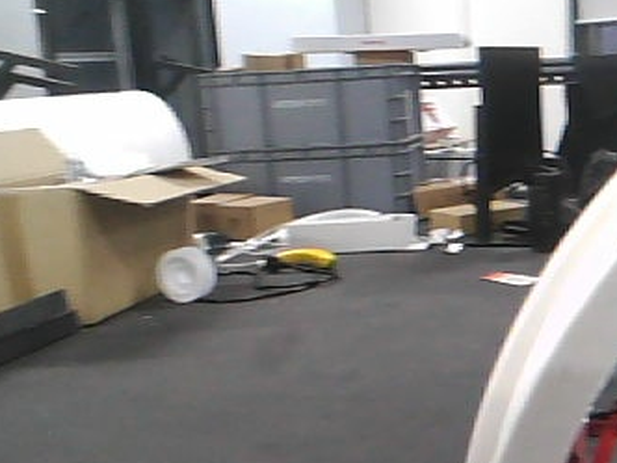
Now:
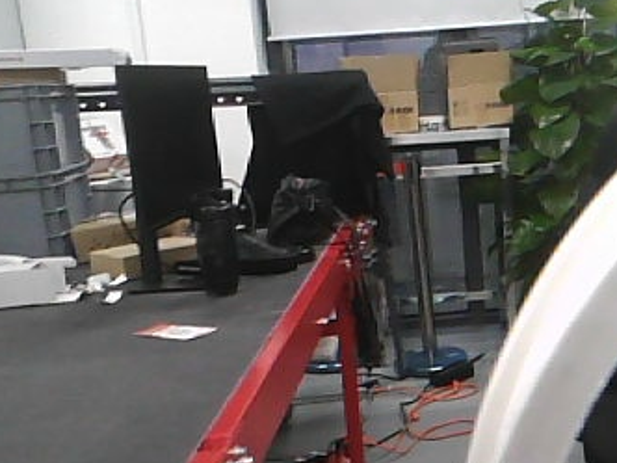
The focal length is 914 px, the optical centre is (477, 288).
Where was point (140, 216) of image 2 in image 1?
[482, 179]
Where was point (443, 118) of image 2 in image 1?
out of view
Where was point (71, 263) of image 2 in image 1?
[414, 218]
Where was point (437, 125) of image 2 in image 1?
out of view
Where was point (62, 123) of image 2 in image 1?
[410, 98]
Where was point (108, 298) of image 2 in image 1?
[450, 249]
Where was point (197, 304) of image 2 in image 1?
[525, 258]
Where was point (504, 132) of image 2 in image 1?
out of view
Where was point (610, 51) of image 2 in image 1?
out of view
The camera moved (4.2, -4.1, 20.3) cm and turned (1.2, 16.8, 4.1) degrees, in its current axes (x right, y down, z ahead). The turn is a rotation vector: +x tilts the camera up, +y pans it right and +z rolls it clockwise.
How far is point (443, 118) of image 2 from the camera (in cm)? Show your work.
In image 1: out of view, so can't triangulate
Depth by eye: about 372.5 cm
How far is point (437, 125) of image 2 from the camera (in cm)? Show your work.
In image 1: out of view, so can't triangulate
Depth by eye: about 373.2 cm
